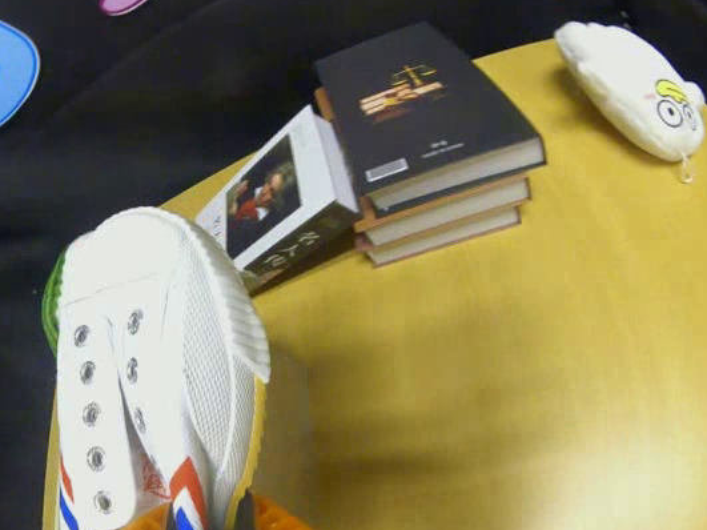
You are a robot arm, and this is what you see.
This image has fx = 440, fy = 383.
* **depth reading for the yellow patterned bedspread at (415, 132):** not in frame
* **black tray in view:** NO
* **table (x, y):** (549, 436)
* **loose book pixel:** (280, 200)
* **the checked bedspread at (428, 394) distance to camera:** can't see any checked bedspread
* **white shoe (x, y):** (148, 369)
